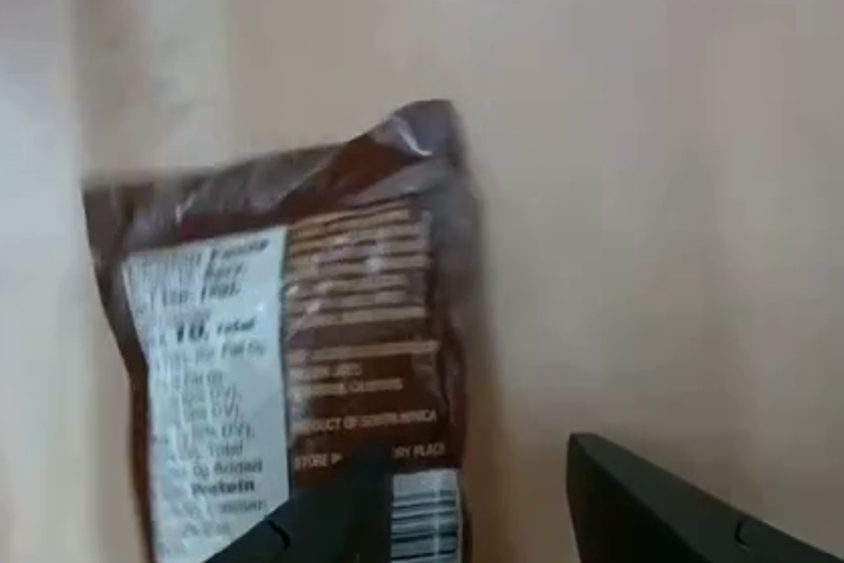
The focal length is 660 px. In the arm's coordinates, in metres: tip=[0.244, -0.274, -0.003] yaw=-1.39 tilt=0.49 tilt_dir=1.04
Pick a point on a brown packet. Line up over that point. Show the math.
Brown packet: pixel (283, 261)
Going straight down, the gripper lands at: (473, 455)
Error right in the image ≈ -0.034 m
Error up in the image ≈ 0.034 m
Image right, in the arm's axes = (cos(yaw), sin(yaw)) = (cos(-1.39), sin(-1.39)) = (0.180, -0.984)
Image up, in the arm's axes = (-sin(yaw), cos(yaw)) = (0.984, 0.180)
Move = error right · image right + error up · image up = -0.034 · (0.180, -0.984) + 0.034 · (0.984, 0.180) = (0.027, 0.040) m
New position = tip + move = (0.244, -0.274) + (0.027, 0.040) = (0.271, -0.234) m
Distance to move = √(0.027² + 0.040²) = 0.048 m
Lined up before the move (within 0.02 m)? 0.048 ≥ 0.02, so no
